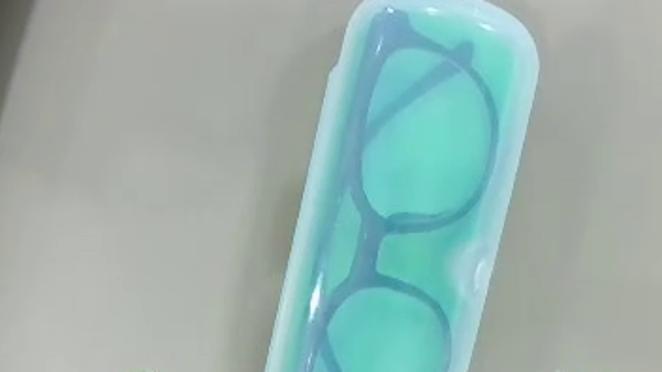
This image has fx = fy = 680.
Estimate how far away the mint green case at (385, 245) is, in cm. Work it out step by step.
Actual span ≈ 6.5 cm
Endpoints: (296, 225), (492, 270)
Apparent span = √((492 − 296)² + (270 − 225)²) = 201 px
Depth = focal length × actual span ÷ apparent span = 680 × 6.5 ÷ 201 = 22.0 cm
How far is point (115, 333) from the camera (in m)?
0.216
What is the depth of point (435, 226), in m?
0.206
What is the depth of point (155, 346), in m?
0.219
